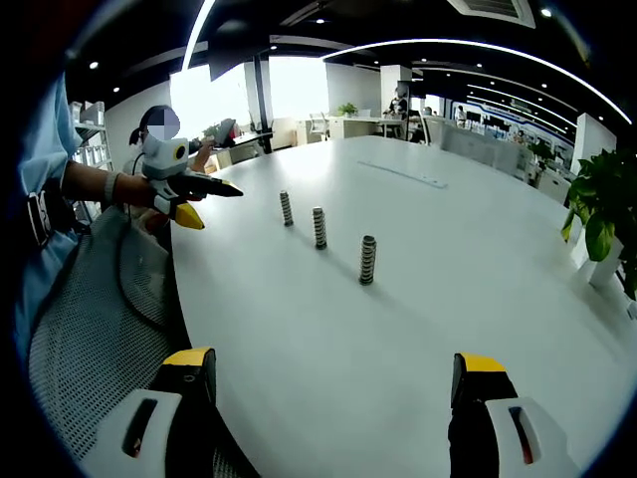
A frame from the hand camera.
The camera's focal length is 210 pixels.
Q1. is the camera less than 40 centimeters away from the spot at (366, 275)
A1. yes

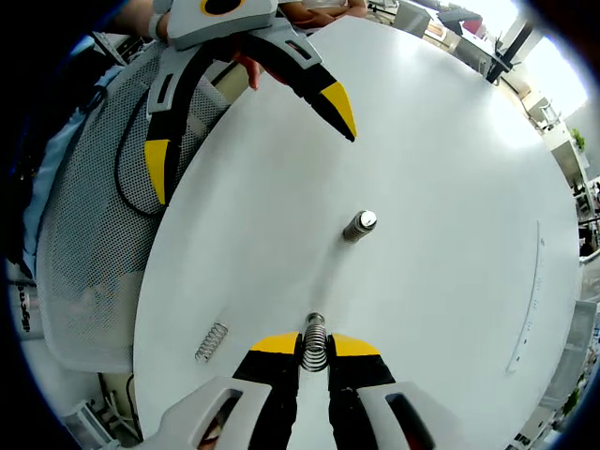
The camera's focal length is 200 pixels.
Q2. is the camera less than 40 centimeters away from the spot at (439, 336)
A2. yes

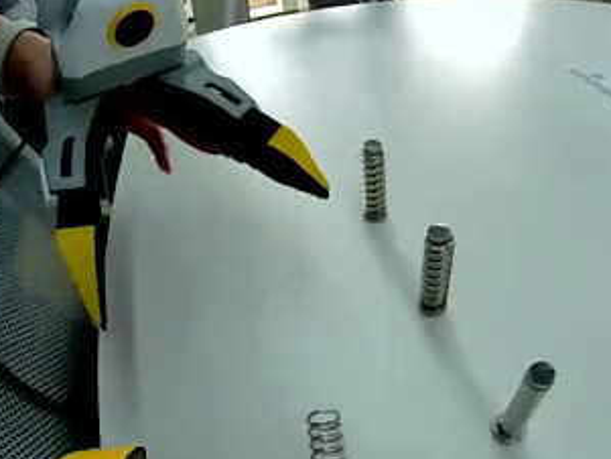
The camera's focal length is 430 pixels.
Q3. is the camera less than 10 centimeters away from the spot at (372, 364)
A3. no

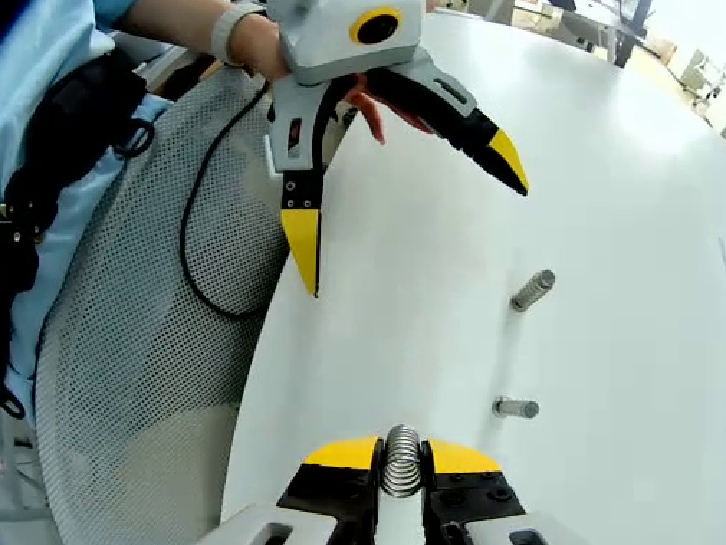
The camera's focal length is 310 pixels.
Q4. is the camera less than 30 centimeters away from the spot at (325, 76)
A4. yes

